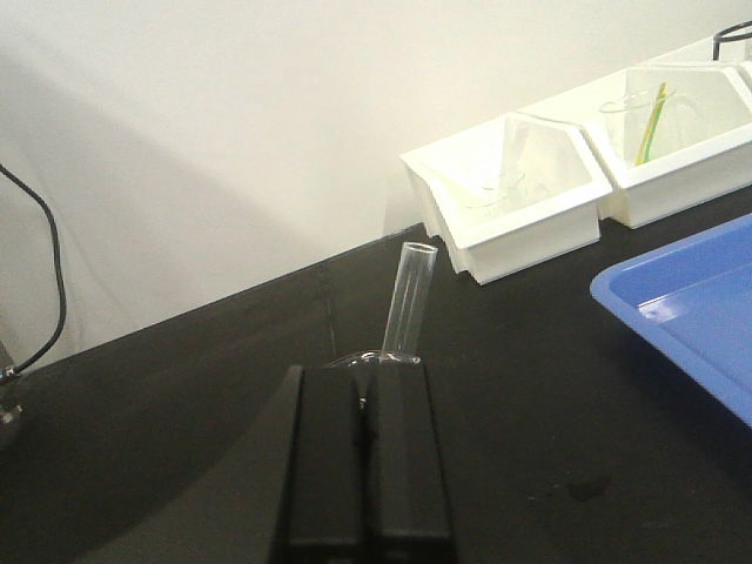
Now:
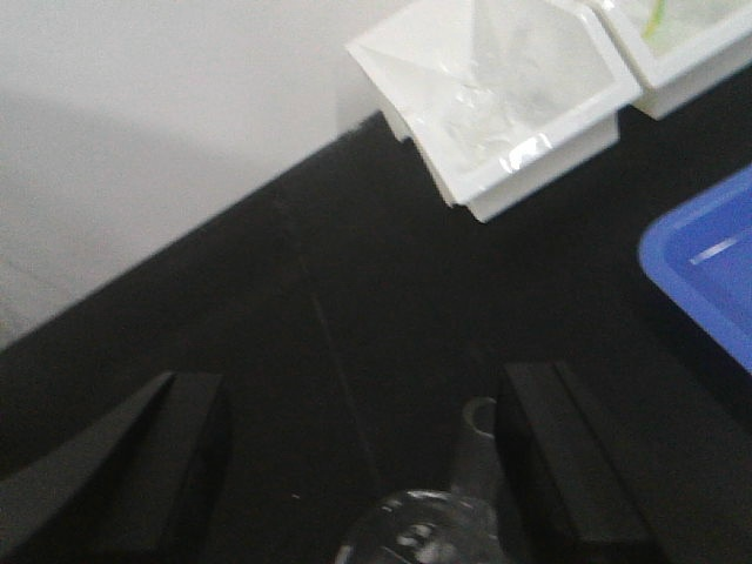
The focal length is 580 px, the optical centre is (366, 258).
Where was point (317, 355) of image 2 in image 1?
[321, 364]
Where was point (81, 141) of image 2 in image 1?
[186, 193]
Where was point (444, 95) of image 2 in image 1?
[472, 208]
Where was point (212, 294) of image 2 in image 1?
[248, 330]
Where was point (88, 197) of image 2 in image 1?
[176, 239]
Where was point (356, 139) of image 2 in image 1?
[396, 238]
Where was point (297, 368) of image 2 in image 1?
[302, 372]
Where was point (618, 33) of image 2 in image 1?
[597, 146]
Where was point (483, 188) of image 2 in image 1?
[481, 241]
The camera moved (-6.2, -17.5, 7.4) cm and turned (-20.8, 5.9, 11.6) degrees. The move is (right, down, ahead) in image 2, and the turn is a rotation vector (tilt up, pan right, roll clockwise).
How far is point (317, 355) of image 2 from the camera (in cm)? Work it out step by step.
In image 1: (321, 364)
Lens distortion: small
Corrected for the turn = (321, 364) rotated by (20.8, -5.9, -11.6) degrees = (261, 166)
Disparity in y = 166 - 355 = -189 px
Pixels from centre = 166 - 258 = -92 px
Depth = (focal length · move down - pixels from centre · move ahead) / disparity = (580 · (-17.5) - (-92) · 7.4) / (-189) = (-10150 - (-680.8)) / (-189) = -9469.2 / (-189) = 50.1 cm
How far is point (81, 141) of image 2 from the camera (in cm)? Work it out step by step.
In image 1: (186, 193)
Lens distortion: small
Corrected for the turn = (186, 193) rotated by (20.8, -5.9, -11.6) degrees = (60, 6)
Disparity in y = 6 - 141 = -135 px
Pixels from centre = 6 - 258 = -252 px
Depth = (focal length · move down - pixels from centre · move ahead) / disparity = (580 · (-17.5) - (-252) · 7.4) / (-135) = (-10150 - (-1864.8)) / (-135) = -8285.2 / (-135) = 61.4 cm
